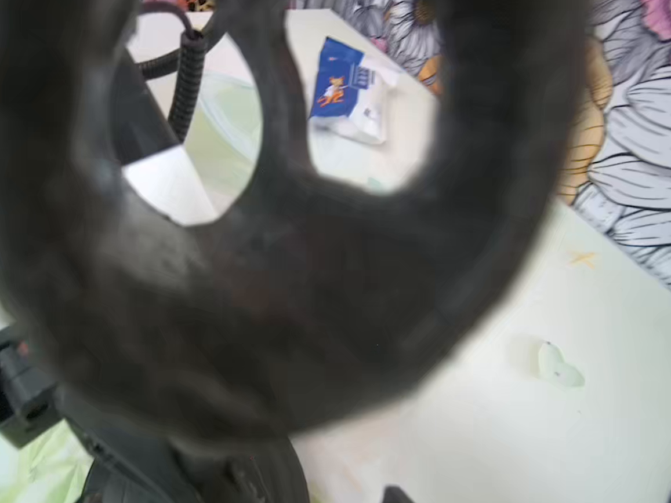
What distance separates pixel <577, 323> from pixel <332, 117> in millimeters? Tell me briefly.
The distance is about 276 millimeters.
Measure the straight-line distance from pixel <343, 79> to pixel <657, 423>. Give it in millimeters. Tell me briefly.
I'd say 375 millimeters.
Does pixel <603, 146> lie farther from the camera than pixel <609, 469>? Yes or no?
Yes
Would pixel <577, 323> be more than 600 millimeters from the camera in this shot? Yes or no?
No
